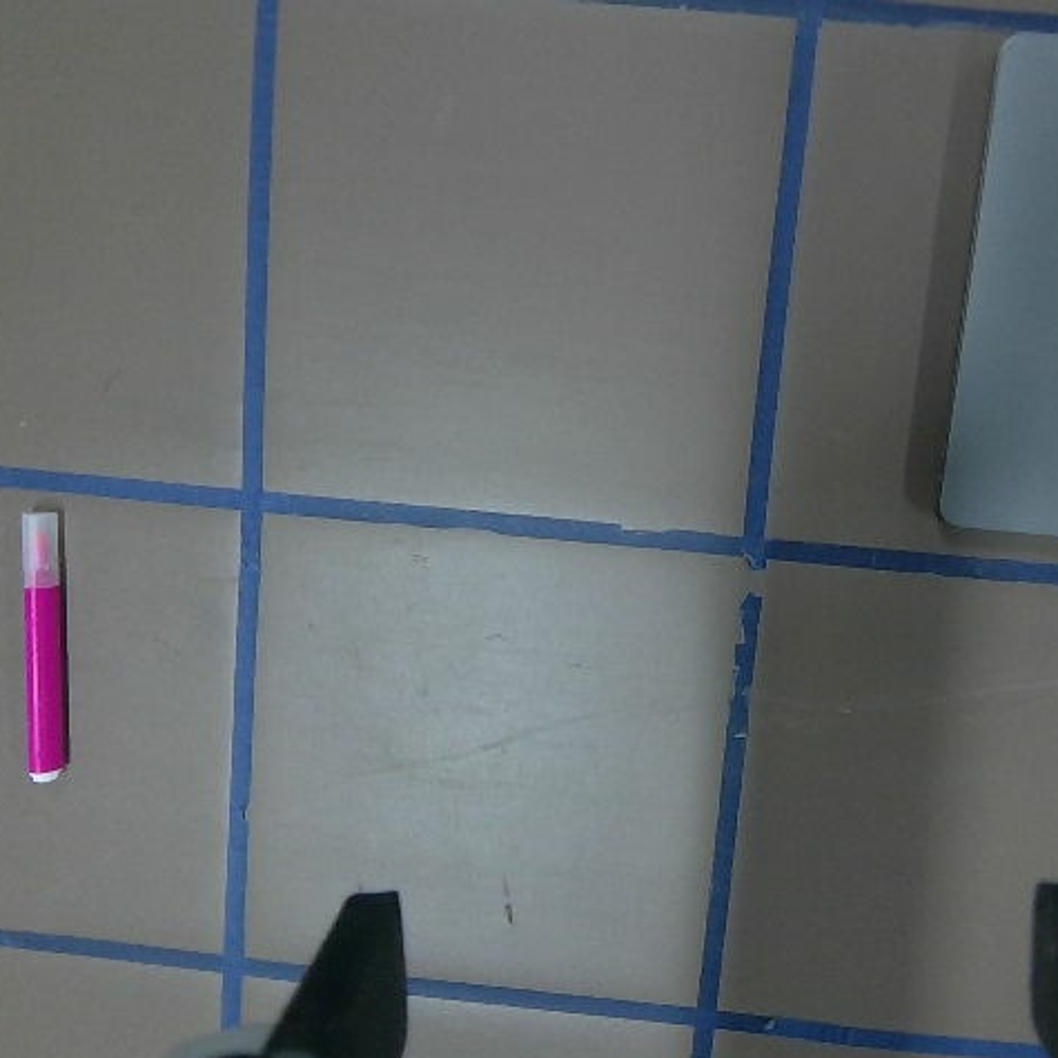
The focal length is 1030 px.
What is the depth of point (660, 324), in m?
0.473
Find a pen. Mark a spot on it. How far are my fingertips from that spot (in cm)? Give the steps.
Where the fingertips would meet: pixel (712, 909), depth ≈ 16.0 cm
Pen: pixel (47, 647), depth ≈ 50.2 cm
Ahead = object depth − fingertip depth = 50.2 − 16.0 = 34.2 cm
Right of the fingertips ≈ -29.6 cm
Down from the fingertips ≈ -0.5 cm
Distance = √(ahead² + right² + down²) = √(34.2² + (-29.6)² + (-0.5)²) = 45.2 cm
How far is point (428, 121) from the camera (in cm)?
46.6
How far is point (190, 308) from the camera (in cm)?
48.3
